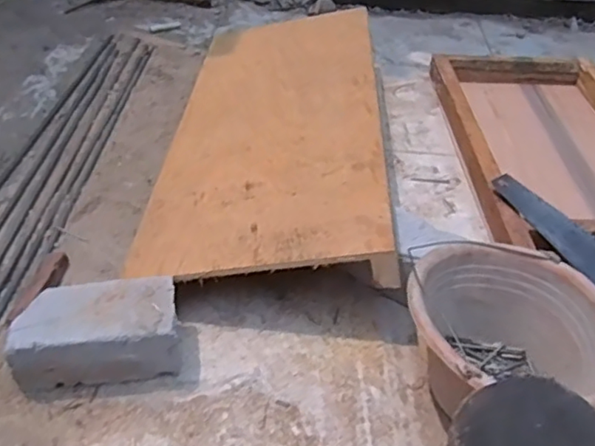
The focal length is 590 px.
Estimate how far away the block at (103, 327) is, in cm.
80.2
